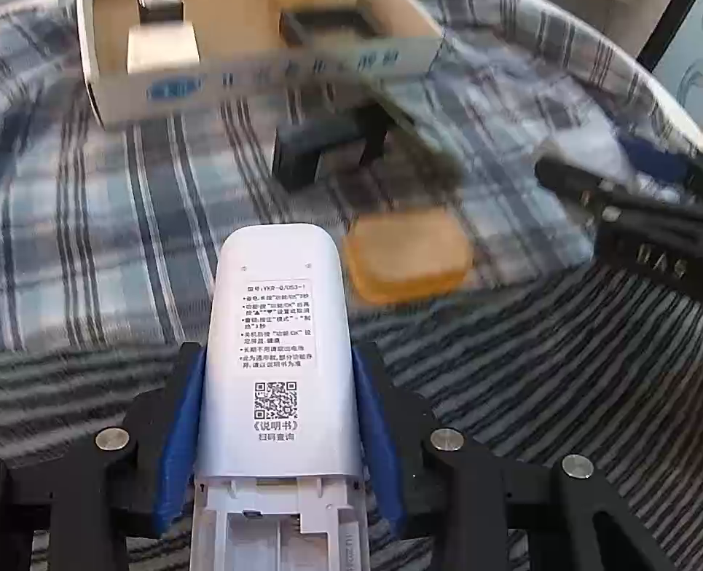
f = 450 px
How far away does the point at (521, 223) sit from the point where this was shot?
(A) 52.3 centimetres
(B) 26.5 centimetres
B
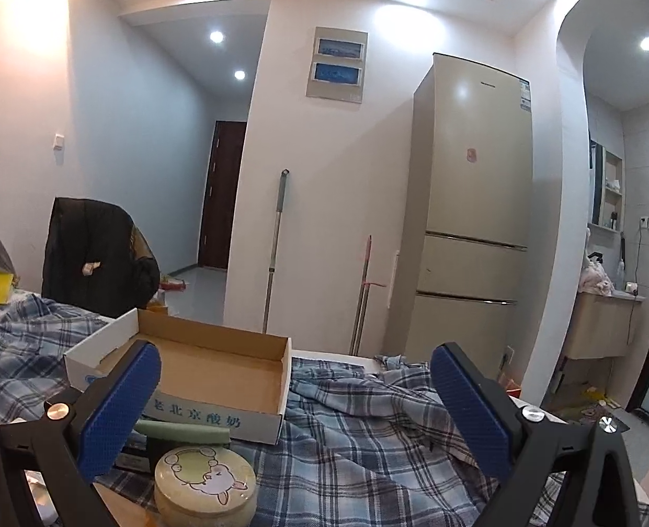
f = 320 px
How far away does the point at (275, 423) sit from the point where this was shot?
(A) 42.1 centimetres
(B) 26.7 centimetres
B
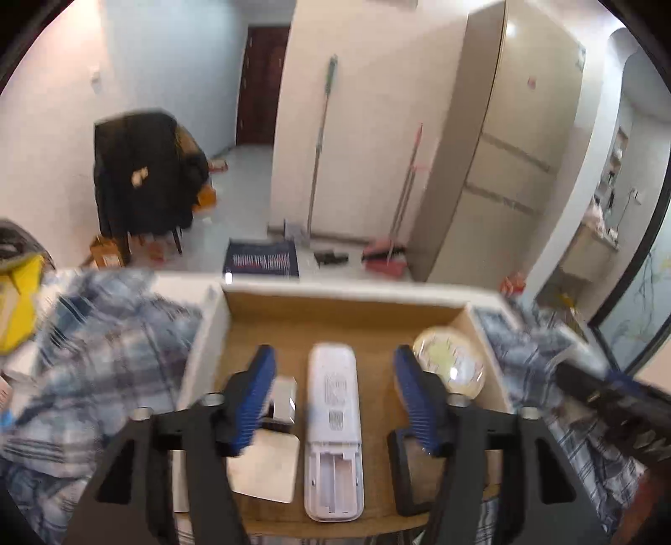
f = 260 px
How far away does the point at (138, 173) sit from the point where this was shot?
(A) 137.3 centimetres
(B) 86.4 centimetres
B
